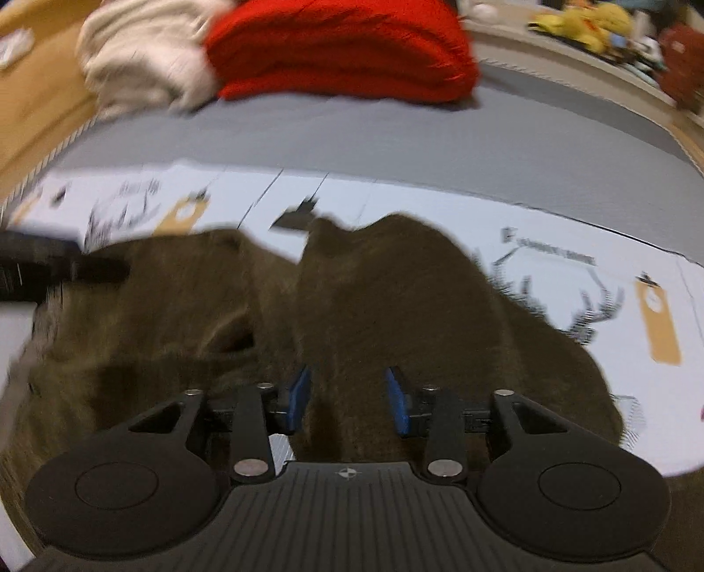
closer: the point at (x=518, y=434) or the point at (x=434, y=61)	The point at (x=518, y=434)
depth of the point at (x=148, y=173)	48 cm
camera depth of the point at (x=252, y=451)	6 cm
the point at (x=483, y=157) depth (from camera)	44 cm
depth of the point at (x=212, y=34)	50 cm
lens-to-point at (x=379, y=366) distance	20 cm
